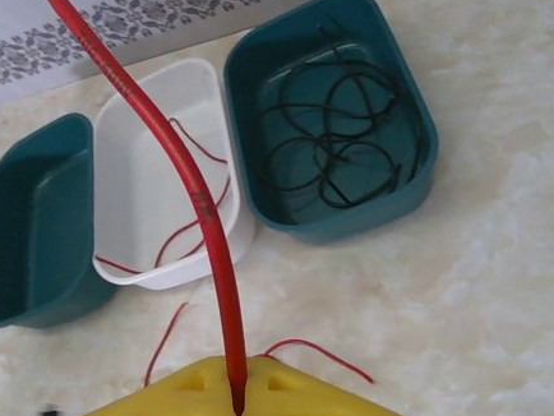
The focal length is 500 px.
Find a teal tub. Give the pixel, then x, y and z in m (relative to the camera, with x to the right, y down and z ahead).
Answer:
(332, 231), at (0.045, 0.019, 0.424)

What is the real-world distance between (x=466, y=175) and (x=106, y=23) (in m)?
0.471

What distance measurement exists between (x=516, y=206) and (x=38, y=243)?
1.717ft

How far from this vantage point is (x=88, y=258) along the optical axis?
1.548ft

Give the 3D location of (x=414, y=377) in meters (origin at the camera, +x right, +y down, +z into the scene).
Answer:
(0.103, 0.128, 0.392)

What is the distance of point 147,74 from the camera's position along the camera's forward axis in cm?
66.9

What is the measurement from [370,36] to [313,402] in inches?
19.38

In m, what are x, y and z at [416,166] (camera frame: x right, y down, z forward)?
(0.115, -0.035, 0.427)

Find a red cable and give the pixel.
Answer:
[156,126]

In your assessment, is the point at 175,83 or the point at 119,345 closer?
the point at 119,345

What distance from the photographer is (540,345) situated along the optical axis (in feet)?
1.219

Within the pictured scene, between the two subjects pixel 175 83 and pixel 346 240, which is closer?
pixel 346 240

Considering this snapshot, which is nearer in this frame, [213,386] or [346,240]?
[213,386]

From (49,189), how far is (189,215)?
0.235m

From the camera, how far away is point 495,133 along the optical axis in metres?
0.449

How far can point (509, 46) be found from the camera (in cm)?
47.9

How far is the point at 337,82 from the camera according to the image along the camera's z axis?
0.529m

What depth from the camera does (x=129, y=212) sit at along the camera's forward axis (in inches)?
21.83

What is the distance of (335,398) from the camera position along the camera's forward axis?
3.00 inches
